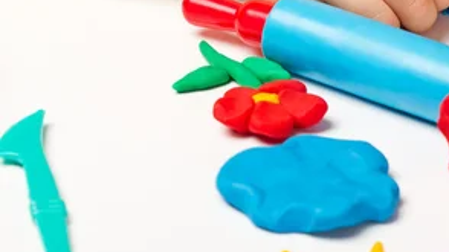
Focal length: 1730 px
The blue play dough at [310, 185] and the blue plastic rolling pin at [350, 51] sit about 9.9 centimeters from each other.
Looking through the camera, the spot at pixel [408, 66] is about 65.9 centimeters away.
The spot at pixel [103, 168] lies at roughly 60.8 centimeters from the camera.
